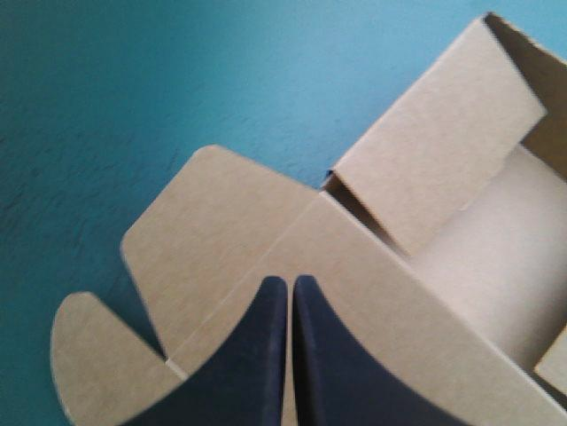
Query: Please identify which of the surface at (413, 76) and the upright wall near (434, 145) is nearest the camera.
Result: The upright wall near (434, 145)
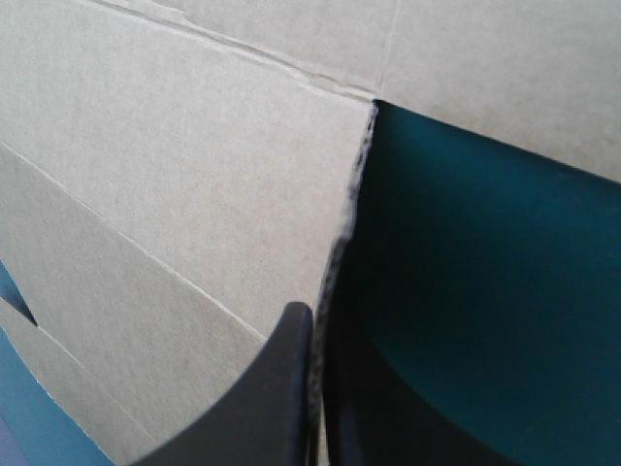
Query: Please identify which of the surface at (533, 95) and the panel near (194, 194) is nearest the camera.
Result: The surface at (533, 95)
